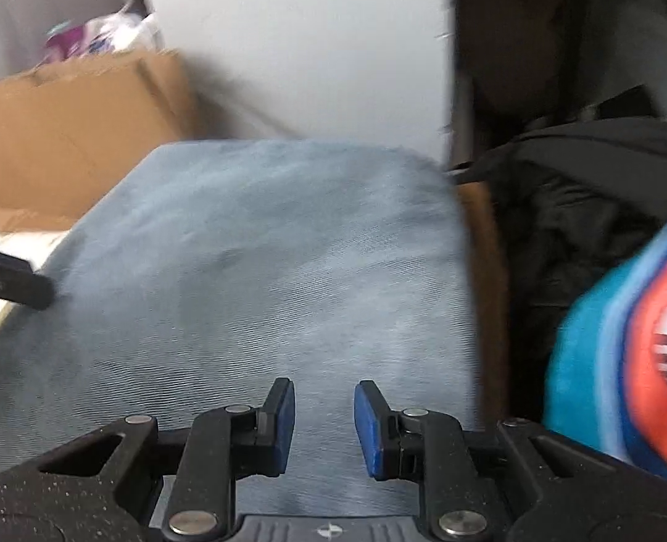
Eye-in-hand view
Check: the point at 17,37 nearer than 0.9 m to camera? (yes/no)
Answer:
Yes.
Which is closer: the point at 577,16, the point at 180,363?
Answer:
The point at 180,363.
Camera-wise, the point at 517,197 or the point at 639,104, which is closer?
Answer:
The point at 517,197.
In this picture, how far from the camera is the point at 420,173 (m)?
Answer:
0.257 m.
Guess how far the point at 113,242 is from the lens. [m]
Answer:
0.239 m.
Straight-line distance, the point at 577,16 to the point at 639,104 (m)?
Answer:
0.116 m.
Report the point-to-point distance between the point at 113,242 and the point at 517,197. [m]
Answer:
0.257 m.
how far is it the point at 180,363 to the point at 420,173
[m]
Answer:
0.166 m.
